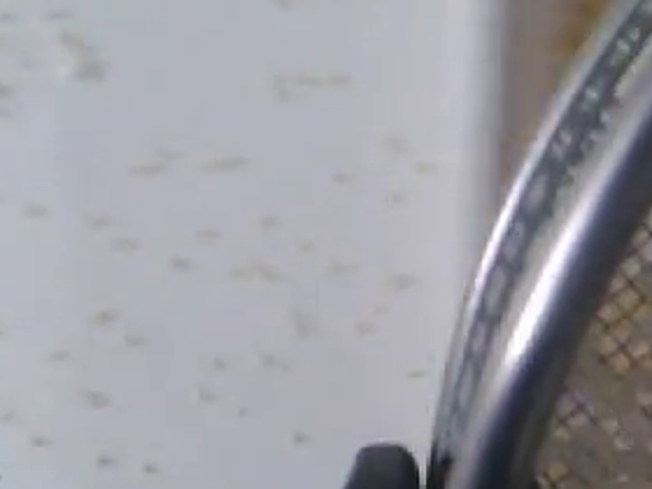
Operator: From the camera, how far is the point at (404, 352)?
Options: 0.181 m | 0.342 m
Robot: 0.181 m
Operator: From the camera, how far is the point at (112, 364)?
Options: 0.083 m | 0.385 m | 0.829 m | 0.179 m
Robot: 0.179 m
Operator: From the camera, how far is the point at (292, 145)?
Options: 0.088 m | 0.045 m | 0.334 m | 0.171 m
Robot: 0.171 m
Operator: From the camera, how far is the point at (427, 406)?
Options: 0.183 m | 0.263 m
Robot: 0.183 m
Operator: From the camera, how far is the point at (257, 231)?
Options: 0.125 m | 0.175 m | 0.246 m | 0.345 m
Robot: 0.175 m
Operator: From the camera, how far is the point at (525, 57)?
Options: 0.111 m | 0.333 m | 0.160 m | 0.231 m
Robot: 0.160 m
